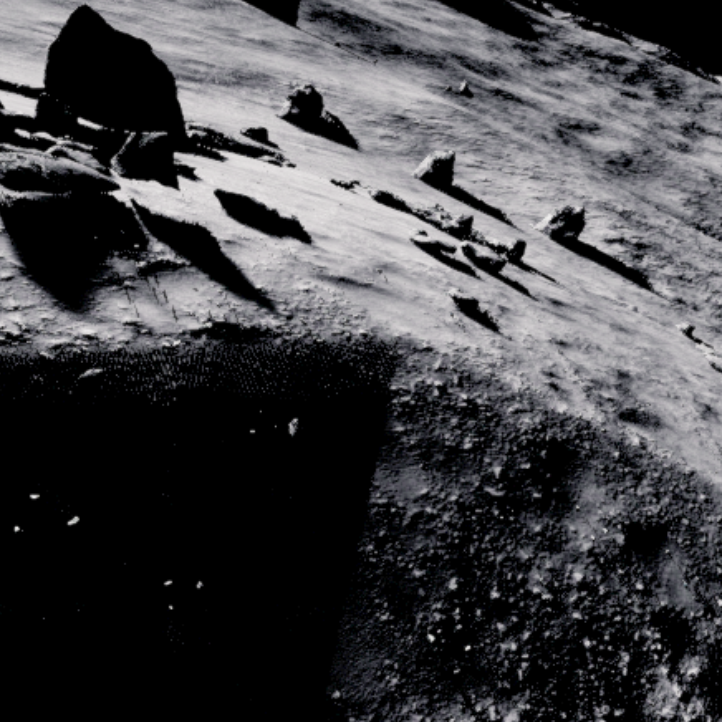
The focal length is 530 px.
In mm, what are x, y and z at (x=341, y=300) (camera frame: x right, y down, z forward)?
(-203, -633, 5763)

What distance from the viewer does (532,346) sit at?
24.7ft

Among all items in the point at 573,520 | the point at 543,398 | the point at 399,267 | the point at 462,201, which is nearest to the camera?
the point at 573,520

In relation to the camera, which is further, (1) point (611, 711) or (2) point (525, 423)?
(2) point (525, 423)

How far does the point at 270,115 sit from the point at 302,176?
25849 mm

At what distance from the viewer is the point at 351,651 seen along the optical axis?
3075 millimetres

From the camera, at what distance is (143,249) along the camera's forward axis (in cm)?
494

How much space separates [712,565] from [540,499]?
193cm

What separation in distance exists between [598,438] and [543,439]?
837mm

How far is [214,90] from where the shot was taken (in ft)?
131

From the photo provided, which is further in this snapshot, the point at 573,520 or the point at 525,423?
the point at 525,423

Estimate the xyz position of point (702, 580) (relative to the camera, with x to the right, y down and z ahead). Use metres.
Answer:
(3.15, 2.03, 4.79)

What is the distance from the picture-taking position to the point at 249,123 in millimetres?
34021

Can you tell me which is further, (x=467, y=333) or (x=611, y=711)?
(x=467, y=333)

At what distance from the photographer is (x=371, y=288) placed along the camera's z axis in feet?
21.9

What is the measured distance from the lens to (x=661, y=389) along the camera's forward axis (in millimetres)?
8917

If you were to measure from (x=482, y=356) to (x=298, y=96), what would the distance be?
126ft

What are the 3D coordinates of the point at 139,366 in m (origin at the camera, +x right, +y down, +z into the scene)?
(-1.51, 0.05, 3.61)

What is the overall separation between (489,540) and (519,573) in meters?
0.32

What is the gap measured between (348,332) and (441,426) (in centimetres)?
126

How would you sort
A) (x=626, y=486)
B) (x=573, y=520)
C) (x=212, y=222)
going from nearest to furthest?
1. (x=573, y=520)
2. (x=626, y=486)
3. (x=212, y=222)

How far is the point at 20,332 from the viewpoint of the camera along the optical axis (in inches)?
132

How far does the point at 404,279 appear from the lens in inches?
310
